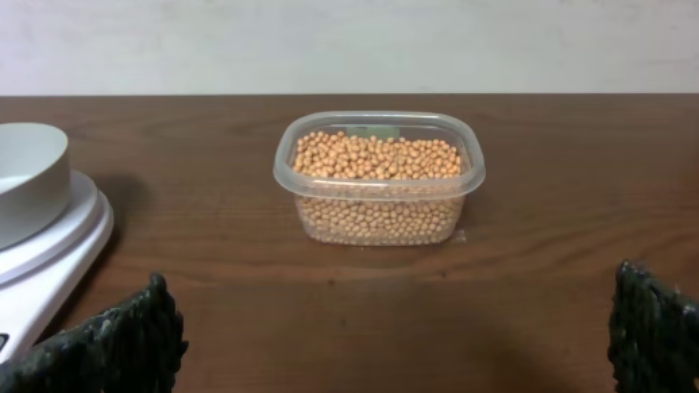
The forward distance from the fingertips along the gripper's pointing direction to the bowl seen at (12, 155) is 22cm.
The straight-line distance between the gripper tips and the scale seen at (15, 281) is 30cm.
For the fingers to line up with the bowl seen at (12, 155), the hand should shift 28cm to the left.
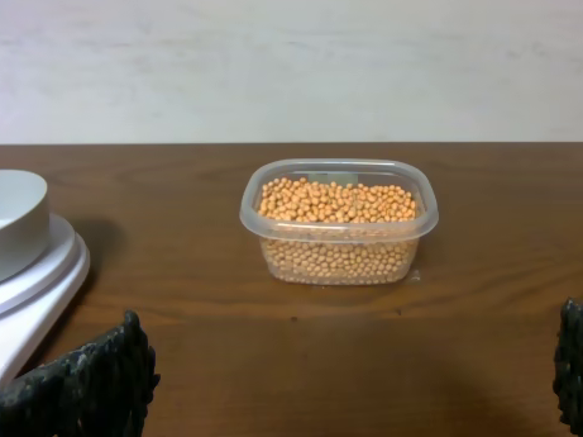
The forward distance from the fingertips along the gripper's pointing direction to the scale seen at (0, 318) is 15cm.
For the fingers to line up with the scale, the hand should shift 23cm to the left.
